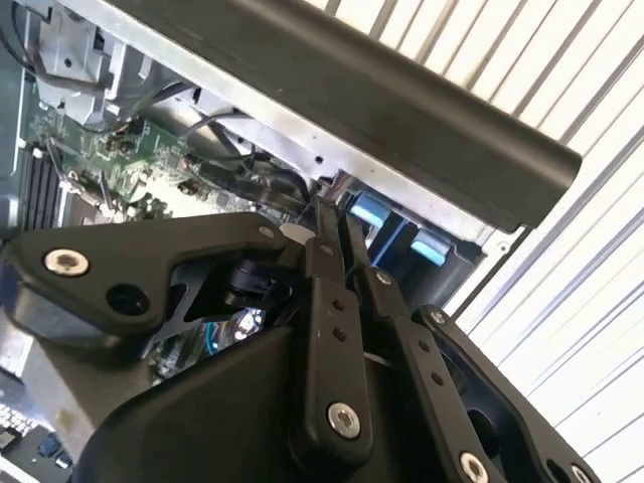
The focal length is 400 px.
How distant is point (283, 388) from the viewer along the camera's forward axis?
0.244 feet

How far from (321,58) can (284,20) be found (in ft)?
0.069

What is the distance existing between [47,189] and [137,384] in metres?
0.452

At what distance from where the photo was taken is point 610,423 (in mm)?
361

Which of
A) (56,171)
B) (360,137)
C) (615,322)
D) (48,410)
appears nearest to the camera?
(48,410)

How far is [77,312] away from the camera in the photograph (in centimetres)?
6.3

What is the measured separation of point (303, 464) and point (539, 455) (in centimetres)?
5.2

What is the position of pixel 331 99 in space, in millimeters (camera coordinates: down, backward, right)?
(-58, -164, 5)

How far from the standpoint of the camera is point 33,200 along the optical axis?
44.0cm

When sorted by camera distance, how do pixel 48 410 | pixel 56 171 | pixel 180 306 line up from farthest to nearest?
pixel 56 171, pixel 180 306, pixel 48 410

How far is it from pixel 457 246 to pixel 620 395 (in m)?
0.297

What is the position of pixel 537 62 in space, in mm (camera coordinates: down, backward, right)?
(-126, -280, 154)

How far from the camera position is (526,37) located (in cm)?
27.6

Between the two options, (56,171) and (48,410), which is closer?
(48,410)

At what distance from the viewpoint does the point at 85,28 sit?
25.3cm

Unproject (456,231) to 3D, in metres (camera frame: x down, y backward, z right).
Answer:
(-0.003, -0.171, 0.058)

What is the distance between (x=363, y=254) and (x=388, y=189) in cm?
3.8

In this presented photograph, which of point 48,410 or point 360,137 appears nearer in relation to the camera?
point 48,410

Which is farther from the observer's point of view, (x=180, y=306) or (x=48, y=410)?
(x=180, y=306)

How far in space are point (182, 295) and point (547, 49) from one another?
0.987ft

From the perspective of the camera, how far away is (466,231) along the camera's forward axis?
169mm

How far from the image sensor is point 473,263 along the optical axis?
0.179 metres

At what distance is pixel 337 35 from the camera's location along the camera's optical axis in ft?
0.513
